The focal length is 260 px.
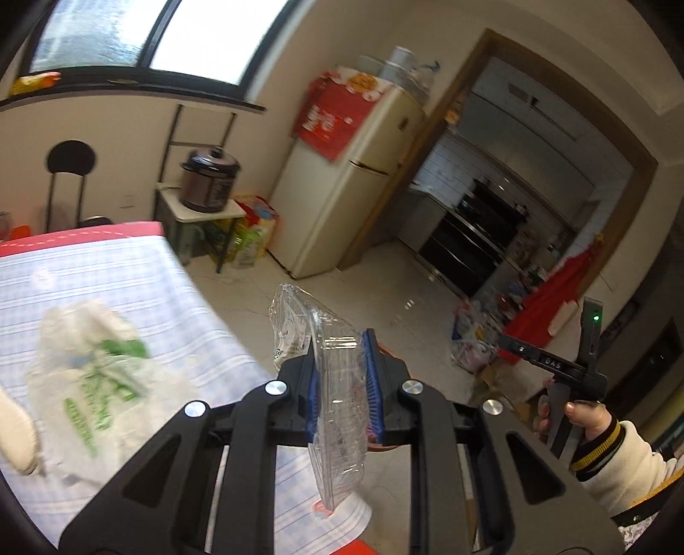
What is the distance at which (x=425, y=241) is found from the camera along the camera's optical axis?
315.1 cm

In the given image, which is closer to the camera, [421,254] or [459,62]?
[459,62]

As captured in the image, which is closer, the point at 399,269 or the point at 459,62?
the point at 459,62

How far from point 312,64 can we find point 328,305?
1597 millimetres

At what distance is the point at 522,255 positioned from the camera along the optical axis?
2.667m

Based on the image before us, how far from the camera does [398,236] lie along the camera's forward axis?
10.939 feet

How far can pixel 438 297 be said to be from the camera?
108.17 inches

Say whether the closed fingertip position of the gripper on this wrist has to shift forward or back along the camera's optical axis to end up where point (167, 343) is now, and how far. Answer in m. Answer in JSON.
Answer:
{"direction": "forward", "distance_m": 0.165}

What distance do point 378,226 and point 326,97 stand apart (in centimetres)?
109.7

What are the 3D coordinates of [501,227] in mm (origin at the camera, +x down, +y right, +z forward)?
(-596, 2031, 2911)

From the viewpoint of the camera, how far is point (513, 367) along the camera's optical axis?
1.546m

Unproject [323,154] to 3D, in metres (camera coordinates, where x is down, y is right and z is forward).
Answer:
(-0.690, -0.113, 1.411)

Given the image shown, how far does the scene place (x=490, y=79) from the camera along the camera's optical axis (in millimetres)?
1937

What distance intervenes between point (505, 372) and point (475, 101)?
3192mm

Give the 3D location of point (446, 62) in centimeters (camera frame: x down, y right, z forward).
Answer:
(-148.9, 72.5, 129.3)

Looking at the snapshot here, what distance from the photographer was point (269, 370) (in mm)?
1147

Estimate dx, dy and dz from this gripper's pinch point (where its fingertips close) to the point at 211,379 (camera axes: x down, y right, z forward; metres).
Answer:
(0.098, -0.165, 0.152)

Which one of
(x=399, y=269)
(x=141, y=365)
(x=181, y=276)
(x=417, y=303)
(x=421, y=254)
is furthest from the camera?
(x=421, y=254)

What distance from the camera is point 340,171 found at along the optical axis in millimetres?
1386

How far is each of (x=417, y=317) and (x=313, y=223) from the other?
4.078 ft

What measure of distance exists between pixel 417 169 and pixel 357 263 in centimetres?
98.3

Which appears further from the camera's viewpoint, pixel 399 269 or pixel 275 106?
pixel 399 269

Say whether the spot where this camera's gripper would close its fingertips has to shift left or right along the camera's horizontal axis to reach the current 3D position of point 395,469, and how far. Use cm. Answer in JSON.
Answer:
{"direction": "right", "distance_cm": 25.2}

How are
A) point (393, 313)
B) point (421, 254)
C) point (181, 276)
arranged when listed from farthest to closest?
point (421, 254) → point (393, 313) → point (181, 276)

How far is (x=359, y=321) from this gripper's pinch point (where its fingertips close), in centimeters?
168.5

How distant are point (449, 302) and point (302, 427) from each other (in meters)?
3.018

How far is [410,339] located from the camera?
6.225 feet
